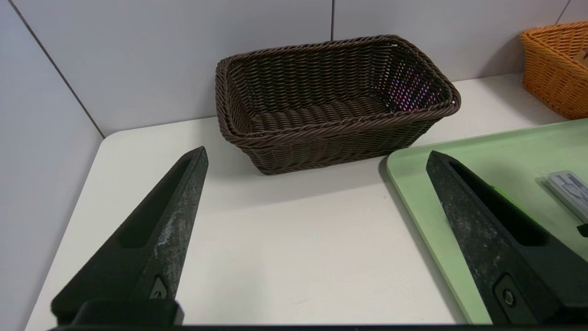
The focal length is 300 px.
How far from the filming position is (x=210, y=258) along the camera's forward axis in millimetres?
337

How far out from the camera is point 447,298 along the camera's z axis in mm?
292

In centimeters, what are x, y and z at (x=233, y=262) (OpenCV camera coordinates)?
(-6.8, 10.7, 33.3)

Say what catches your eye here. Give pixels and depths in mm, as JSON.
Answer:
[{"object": "white table", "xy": [275, 258], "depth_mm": 333}, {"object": "wall", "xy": [161, 55], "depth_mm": 432}, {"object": "orange basket", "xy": [558, 69], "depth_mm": 448}]

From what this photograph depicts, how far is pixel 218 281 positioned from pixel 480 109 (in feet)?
1.612

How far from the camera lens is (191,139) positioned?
0.486m

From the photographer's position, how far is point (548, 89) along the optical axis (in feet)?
1.585

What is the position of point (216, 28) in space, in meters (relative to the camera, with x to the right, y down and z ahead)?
(-0.110, -0.198, 0.420)

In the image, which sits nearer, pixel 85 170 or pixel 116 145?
pixel 85 170

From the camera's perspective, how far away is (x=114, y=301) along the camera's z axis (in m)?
0.061

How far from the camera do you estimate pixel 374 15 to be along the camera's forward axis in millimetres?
447

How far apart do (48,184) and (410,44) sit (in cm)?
53.5

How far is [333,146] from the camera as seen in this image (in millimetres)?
379

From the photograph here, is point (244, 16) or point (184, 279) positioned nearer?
point (184, 279)

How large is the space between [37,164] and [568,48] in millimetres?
852

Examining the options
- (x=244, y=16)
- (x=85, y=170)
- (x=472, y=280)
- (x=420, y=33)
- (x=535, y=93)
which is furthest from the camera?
(x=535, y=93)

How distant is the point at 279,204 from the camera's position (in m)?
0.385

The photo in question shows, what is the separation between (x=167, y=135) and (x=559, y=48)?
70.8 centimetres
